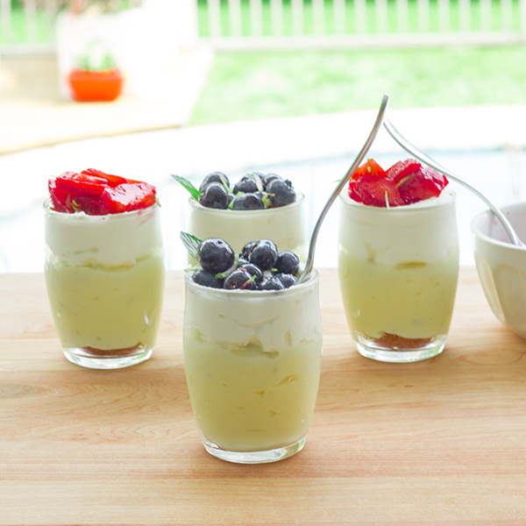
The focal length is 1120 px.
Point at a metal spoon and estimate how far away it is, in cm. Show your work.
Position in the image: (340, 187)
Opposite edges: (298, 281), (387, 95)
Span in the image = √((387 - 298)² + (281 - 95)²) = 206 px
Physical span ≈ 9.3 cm
Distance = focal length · physical span / span in the image = 1120 · 9.3 / 206 = 50.6 cm
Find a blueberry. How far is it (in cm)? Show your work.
Position in the image: (216, 255)
Opposite edges: (199, 245), (232, 266)
Span in the image = √((232 - 199)² + (266 - 245)²) = 39 px
Physical span ≈ 1.8 cm
Distance = focal length · physical span / span in the image = 1120 · 1.8 / 39 = 51.7 cm
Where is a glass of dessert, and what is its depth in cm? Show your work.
Position in the image: (252, 351)
Opposite edges: (246, 245), (257, 463)
Span in the image = √((257 - 246)² + (463 - 245)²) = 218 px
Physical span ≈ 10.1 cm
Distance = focal length · physical span / span in the image = 1120 · 10.1 / 218 = 51.9 cm
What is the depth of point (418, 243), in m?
0.612
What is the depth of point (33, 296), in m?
0.732
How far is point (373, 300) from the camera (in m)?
0.625
